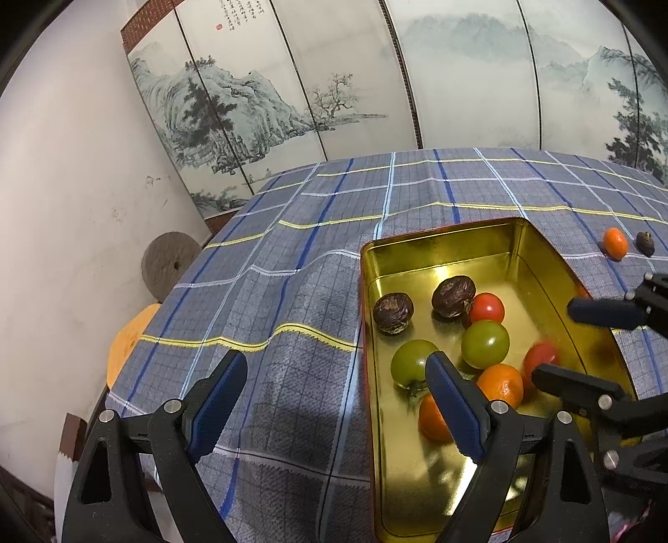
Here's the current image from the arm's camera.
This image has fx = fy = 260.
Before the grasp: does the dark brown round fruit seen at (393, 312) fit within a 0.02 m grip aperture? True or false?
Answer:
false
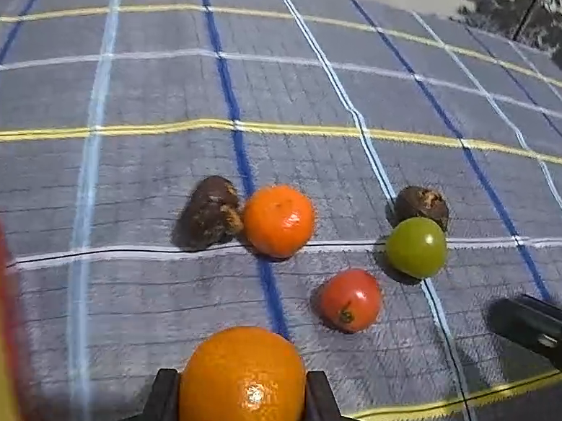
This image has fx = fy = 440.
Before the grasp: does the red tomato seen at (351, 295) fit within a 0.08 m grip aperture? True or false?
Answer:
true
